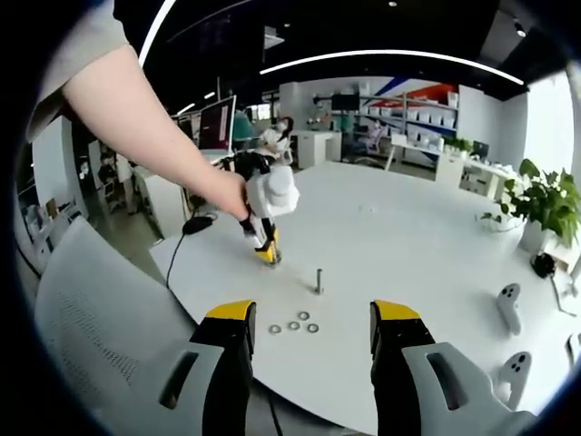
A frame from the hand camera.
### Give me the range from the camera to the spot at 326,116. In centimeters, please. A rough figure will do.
The spot at 326,116 sits about 454 centimeters away.

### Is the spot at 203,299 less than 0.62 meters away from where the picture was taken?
Yep.

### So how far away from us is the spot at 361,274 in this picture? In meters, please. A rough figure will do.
Roughly 0.37 meters.

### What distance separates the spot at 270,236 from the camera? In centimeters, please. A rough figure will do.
Roughly 38 centimeters.

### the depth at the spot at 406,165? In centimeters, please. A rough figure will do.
About 437 centimeters.

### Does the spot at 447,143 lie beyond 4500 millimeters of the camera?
Nope.

